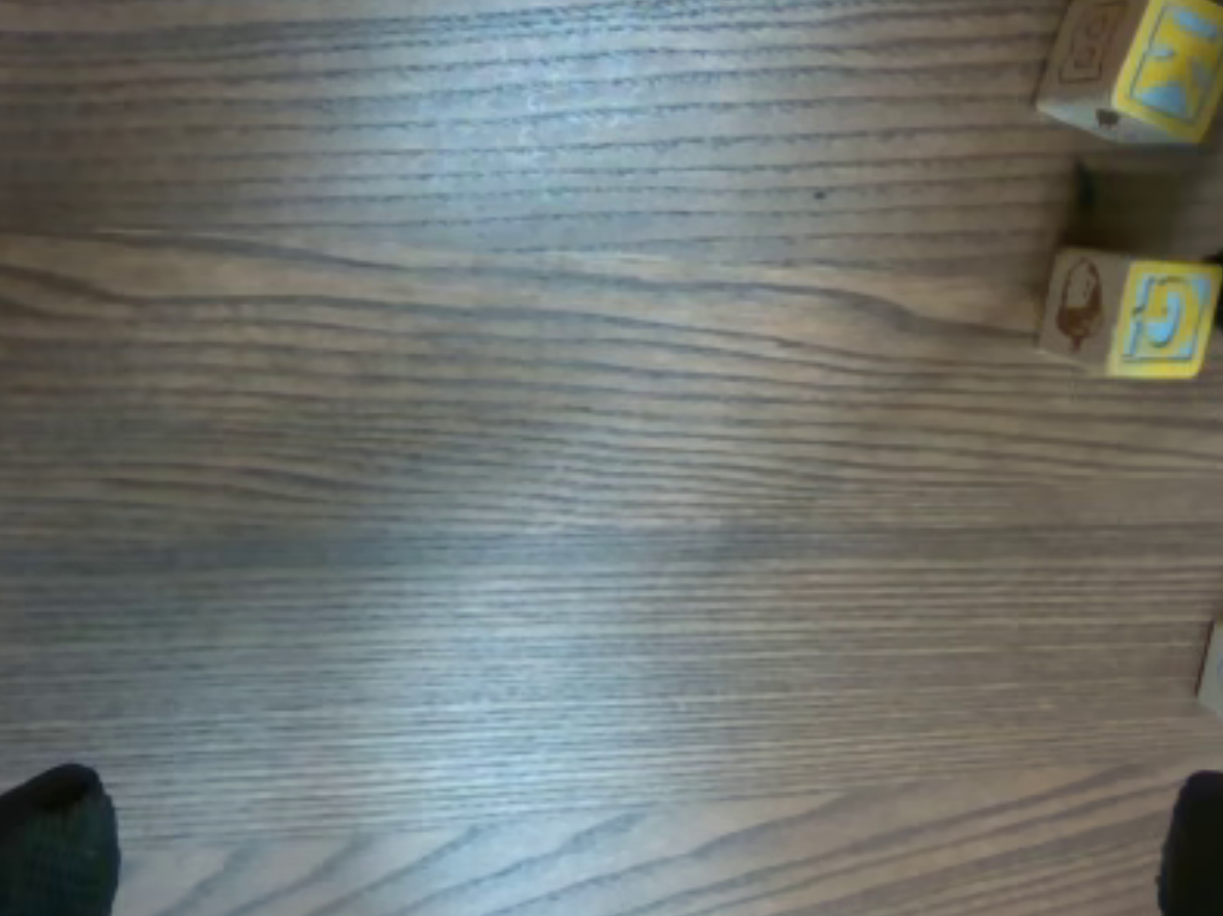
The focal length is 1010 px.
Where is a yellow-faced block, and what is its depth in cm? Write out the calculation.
Pixel: (1128, 312)
Edge pixels: (1120, 377), (1135, 260)
Size in the image = √((1135 - 1120)² + (377 - 260)²) = 118 px
True size ≈ 3.0 cm
Depth = focal length · true size / size in the image = 1010 · 3.0 / 118 = 25.7 cm
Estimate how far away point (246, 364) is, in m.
0.235
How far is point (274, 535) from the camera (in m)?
0.249
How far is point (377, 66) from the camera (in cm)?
22.2
